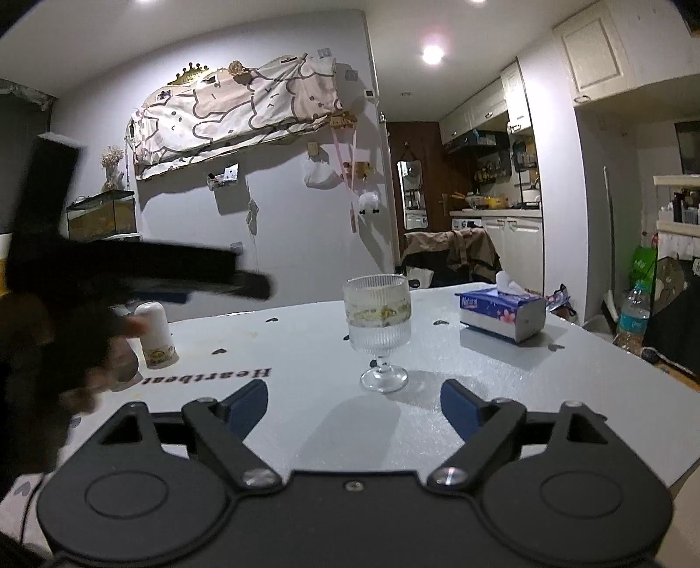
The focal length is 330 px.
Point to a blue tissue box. (503, 313)
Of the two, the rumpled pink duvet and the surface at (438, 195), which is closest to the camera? I don't see any rumpled pink duvet in this image.
